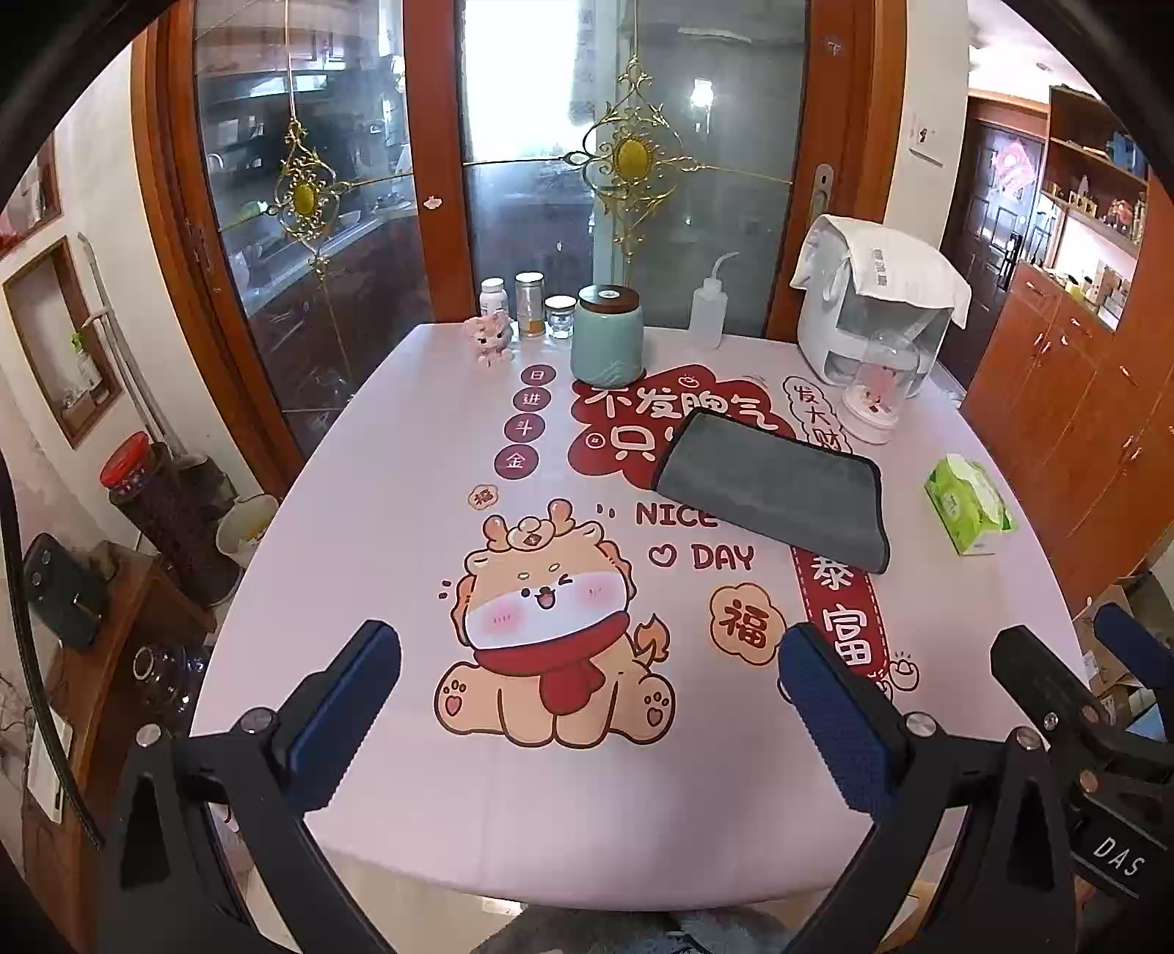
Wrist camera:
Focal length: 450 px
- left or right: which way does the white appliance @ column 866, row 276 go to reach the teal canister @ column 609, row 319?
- Left.
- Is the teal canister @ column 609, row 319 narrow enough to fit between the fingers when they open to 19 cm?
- Yes.
